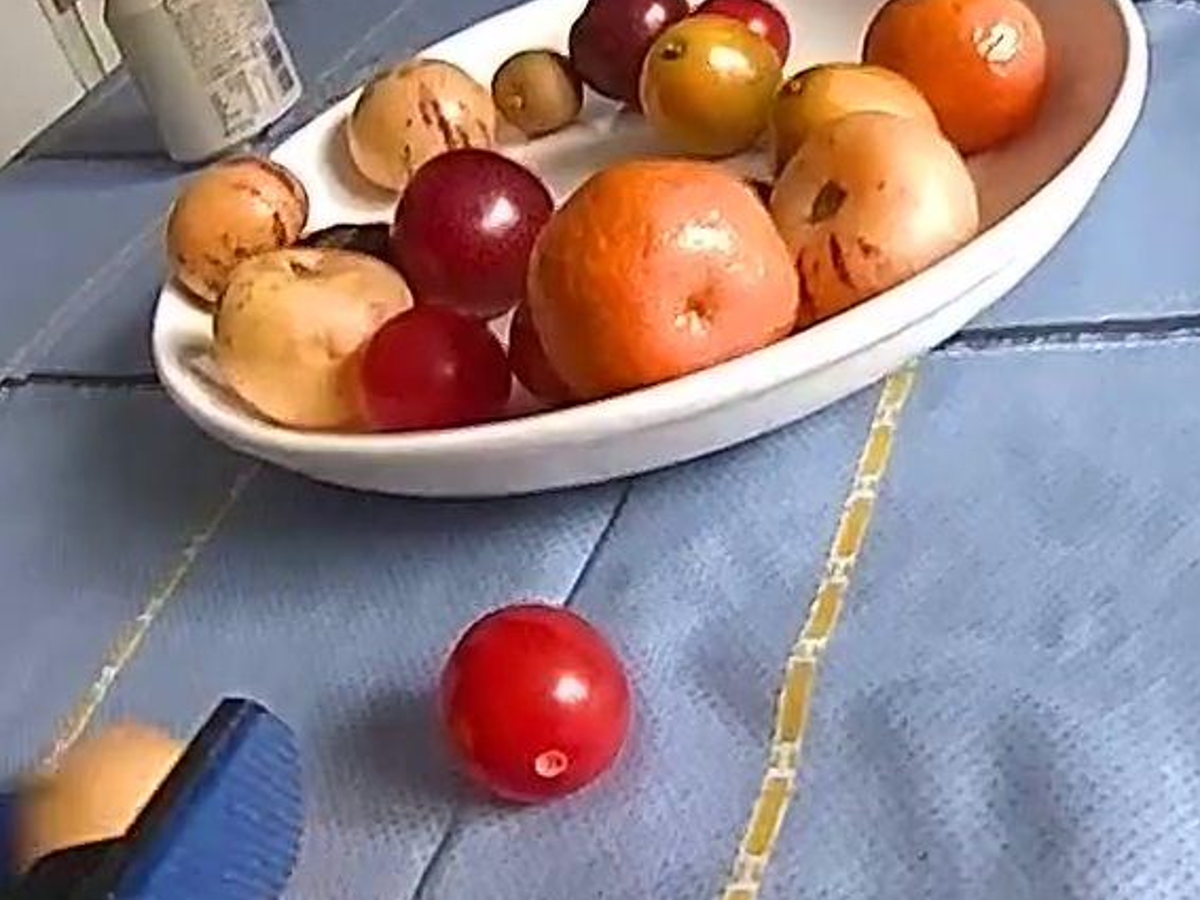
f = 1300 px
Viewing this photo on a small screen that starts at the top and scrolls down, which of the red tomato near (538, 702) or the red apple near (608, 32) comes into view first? the red apple
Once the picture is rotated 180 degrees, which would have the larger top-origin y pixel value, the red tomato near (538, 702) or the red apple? the red apple
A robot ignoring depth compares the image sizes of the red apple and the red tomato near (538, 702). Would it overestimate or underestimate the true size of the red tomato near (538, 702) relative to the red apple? overestimate
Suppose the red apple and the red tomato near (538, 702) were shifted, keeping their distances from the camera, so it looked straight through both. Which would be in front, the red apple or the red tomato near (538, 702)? the red tomato
